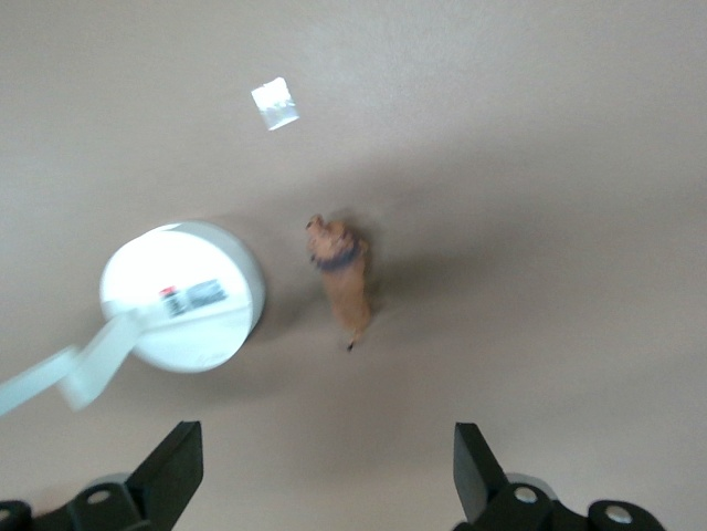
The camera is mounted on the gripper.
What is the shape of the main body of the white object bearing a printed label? Round, like a disc
Depth of pixel (593, 461) from the viewer (centimetres)? A rough figure will do. Return JSON. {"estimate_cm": 40}
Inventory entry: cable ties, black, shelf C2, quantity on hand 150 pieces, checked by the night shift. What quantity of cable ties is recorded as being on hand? 150 pieces
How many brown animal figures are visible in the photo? One
How far from the camera would you say the white round-based stand located at (182, 295) is (centimetres)? A rough figure will do. Return JSON. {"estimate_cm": 34}
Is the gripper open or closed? The gripper is open.
